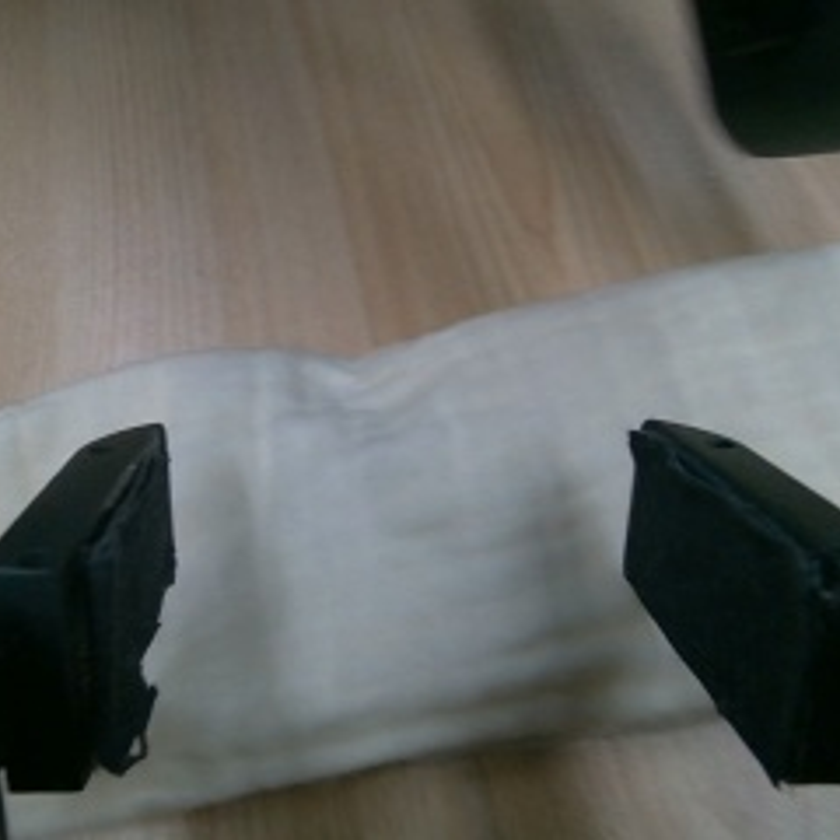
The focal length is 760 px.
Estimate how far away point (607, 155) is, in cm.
16.1
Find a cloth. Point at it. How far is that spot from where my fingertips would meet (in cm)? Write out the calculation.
Where the fingertips would meet: at (394, 464), depth ≈ 11.2 cm
Cloth: at (404, 617), depth ≈ 12.1 cm
Forward = object depth - fingertip depth = 12.1 - 11.2 = 0.9 cm
Right of the fingertips ≈ 0.2 cm
Down from the fingertips ≈ 2.5 cm
Straight-line distance = √(forward² + right² + down²) = √(0.9² + 0.2² + 2.5²) = 2.7 cm
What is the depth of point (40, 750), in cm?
6.5
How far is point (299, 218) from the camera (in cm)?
15.8
